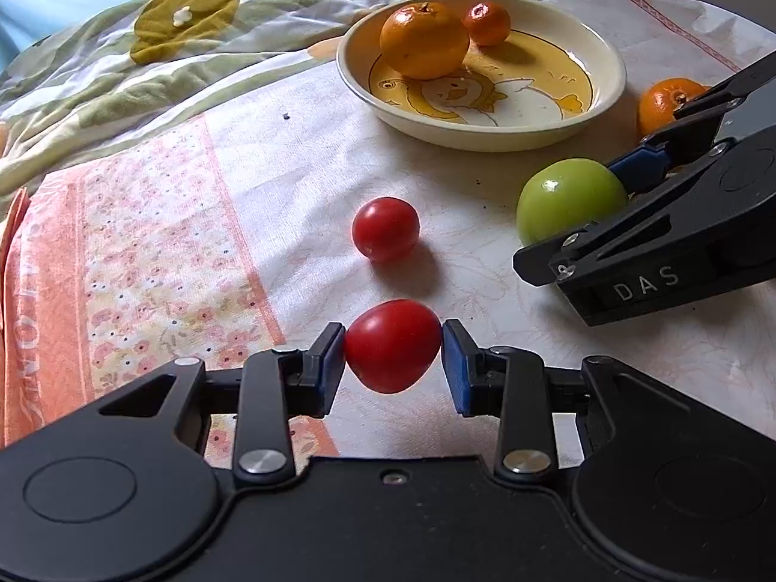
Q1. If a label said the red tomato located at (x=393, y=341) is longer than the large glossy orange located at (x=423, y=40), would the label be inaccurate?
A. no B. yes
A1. B

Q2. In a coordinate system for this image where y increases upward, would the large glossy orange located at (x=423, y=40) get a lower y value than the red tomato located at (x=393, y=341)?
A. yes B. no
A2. B

